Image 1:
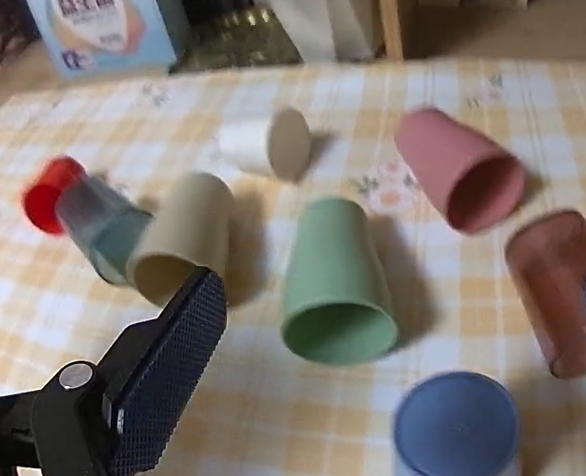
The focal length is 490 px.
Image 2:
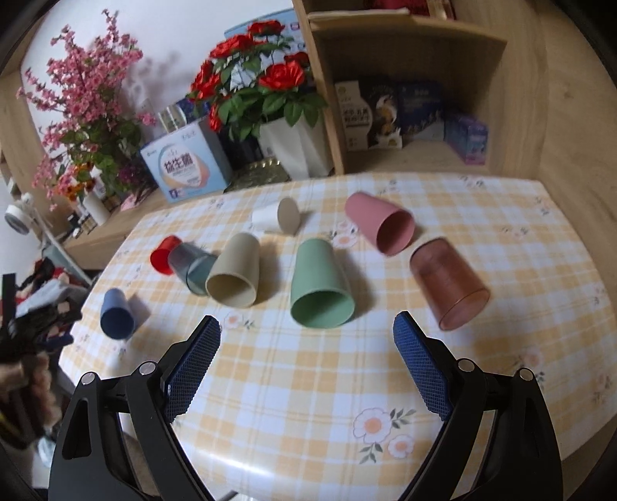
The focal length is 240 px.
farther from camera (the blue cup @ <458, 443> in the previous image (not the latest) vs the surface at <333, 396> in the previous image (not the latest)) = surface at <333, 396> in the previous image (not the latest)
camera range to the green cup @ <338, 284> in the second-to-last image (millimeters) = 288
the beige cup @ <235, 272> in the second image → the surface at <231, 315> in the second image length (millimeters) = 76
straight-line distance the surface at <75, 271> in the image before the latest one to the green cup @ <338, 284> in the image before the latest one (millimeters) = 288
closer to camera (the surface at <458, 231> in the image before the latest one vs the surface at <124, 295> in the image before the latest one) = surface at <458, 231> in the image before the latest one
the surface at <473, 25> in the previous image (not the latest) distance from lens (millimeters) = 607
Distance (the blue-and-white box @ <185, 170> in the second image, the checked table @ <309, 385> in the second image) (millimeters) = 711
